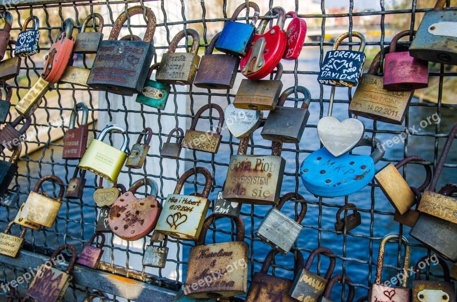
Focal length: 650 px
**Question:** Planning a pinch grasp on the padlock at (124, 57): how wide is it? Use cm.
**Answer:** 6 cm or so.

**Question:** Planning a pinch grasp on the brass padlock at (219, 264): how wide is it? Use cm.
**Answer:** 7 cm or so.

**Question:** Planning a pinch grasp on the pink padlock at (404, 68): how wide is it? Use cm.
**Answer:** 4 cm or so.

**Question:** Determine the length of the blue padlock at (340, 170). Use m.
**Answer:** Roughly 0.09 m at its longest.

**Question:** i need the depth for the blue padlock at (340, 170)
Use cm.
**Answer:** Looks like 68 cm.

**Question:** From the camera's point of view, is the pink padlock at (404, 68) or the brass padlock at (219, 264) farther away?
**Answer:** Farther: the brass padlock

